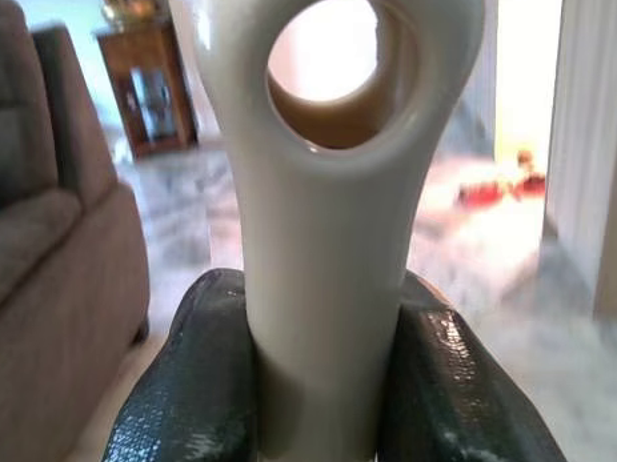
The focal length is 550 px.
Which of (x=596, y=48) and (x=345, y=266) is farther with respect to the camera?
(x=596, y=48)

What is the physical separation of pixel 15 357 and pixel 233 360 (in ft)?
3.043

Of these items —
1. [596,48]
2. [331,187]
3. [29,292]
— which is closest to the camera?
[331,187]

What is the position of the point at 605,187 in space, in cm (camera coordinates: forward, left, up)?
(118.4, -62.1, 9.1)

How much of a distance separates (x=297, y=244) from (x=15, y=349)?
3.063ft

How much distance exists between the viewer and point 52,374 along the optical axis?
0.929 m

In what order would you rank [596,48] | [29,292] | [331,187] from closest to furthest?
[331,187], [29,292], [596,48]

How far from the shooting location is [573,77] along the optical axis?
133.2 centimetres

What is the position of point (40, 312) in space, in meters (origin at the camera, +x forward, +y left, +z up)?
(0.905, 0.462, -0.140)

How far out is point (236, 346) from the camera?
67 mm

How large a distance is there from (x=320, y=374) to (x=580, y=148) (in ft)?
4.644

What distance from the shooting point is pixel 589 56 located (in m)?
1.241

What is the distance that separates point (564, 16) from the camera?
1370 millimetres

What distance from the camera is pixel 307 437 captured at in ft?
0.252

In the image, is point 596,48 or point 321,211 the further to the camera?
point 596,48

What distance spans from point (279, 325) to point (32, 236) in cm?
98.4

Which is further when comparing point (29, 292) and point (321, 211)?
point (29, 292)

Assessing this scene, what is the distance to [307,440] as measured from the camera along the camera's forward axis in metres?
0.077

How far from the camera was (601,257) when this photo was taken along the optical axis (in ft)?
4.036

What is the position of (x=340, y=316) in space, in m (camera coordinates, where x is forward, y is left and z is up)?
(0.066, -0.004, -0.010)

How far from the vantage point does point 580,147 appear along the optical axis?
131.9cm

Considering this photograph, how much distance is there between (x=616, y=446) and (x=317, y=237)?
3.687 ft
